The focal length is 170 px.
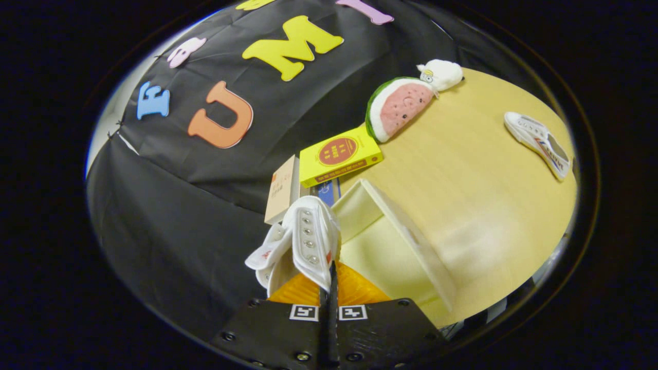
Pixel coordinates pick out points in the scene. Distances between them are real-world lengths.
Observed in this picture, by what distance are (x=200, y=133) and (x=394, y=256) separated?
939 millimetres

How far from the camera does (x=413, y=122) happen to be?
465 mm

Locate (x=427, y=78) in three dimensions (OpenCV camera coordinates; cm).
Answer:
(33.4, -44.8, 38.2)

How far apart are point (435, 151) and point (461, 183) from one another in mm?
133

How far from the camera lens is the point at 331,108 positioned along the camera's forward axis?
64.5 centimetres

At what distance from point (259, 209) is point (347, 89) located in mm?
889

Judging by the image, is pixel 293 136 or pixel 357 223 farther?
pixel 293 136

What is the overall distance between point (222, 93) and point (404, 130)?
762 mm

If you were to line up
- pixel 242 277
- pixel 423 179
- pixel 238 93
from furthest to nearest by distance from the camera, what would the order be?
1. pixel 242 277
2. pixel 238 93
3. pixel 423 179

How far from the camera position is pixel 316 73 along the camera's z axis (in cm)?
51.9

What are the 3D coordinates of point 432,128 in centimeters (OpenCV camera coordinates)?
(29.6, -20.6, 40.4)

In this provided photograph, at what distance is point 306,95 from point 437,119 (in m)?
0.517

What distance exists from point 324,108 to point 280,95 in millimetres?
200

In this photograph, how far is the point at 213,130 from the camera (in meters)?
0.575

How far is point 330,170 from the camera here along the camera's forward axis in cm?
48.7

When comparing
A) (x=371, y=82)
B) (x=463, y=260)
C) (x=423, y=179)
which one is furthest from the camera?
(x=371, y=82)

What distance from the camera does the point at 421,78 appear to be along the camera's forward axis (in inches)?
16.47

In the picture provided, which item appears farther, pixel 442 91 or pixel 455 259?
pixel 442 91

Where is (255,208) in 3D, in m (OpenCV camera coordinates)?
(-0.478, 0.144, 0.922)

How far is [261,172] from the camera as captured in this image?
2.583 ft

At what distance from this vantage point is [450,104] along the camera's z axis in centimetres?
37.4

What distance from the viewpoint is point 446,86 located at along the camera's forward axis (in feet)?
1.157

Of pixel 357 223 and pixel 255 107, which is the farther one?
pixel 255 107
